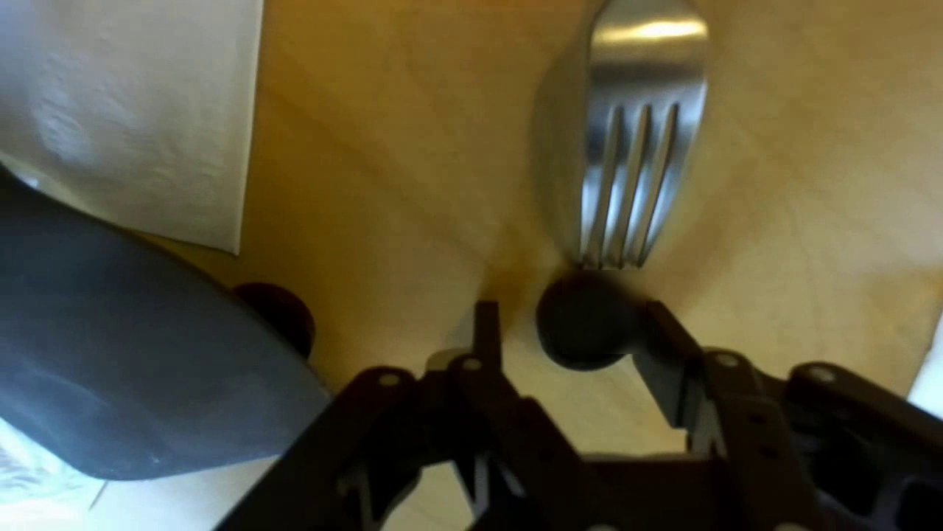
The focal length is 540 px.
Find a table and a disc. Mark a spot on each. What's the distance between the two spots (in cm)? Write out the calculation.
Table: pixel (397, 185), depth ≈ 14.8 cm
Disc: pixel (581, 327), depth ≈ 15.9 cm
Gap across the image ≈ 6.6 cm
Depth gap = 15.9 - 14.8 = 1.1 cm
Total distance = sqrt(gap across the image^2 + depth gap^2) = sqrt(6.6^2 + 1.1^2) = 6.7 cm
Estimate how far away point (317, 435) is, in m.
0.102
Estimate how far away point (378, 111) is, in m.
0.140
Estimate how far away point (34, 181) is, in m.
0.145
